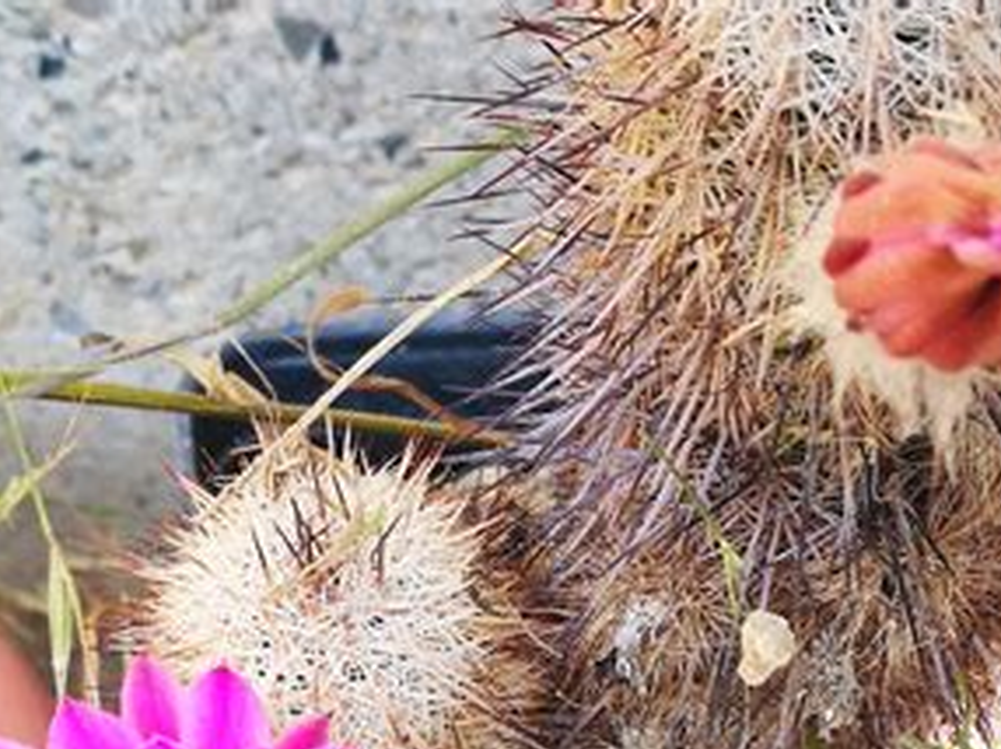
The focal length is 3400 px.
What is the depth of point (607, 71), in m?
0.422
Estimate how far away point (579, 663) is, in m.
0.480
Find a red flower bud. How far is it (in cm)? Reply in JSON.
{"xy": [974, 246], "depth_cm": 34.2}
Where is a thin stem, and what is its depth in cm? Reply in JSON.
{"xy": [292, 267], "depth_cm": 49.6}
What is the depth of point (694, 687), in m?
0.473
